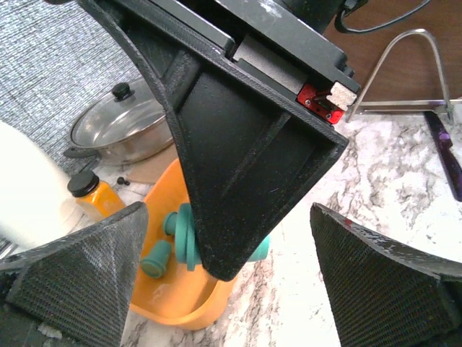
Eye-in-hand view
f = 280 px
Suppose the white jug at (22, 188) stays put and the amber bottle at (94, 199) is blown toward it. Would the amber bottle at (94, 199) drift to the right in the photo? -> no
After a pan to centre the white jug at (22, 188) that goes twice as far as needed, on which side of centre does the white jug at (22, 188) end up, left or right? -> right
